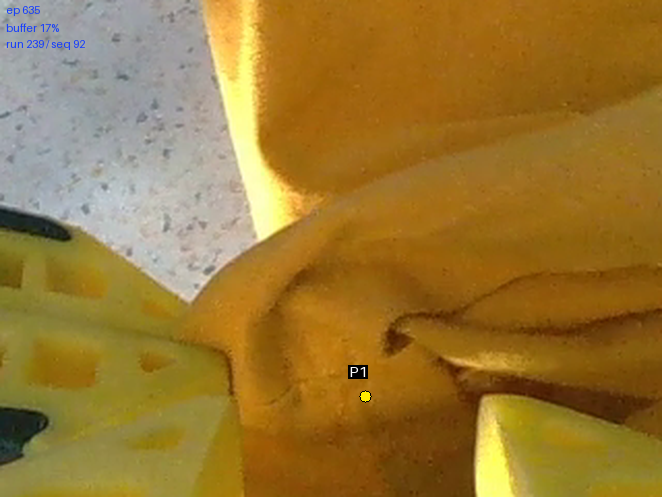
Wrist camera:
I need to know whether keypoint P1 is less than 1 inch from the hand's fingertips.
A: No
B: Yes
A
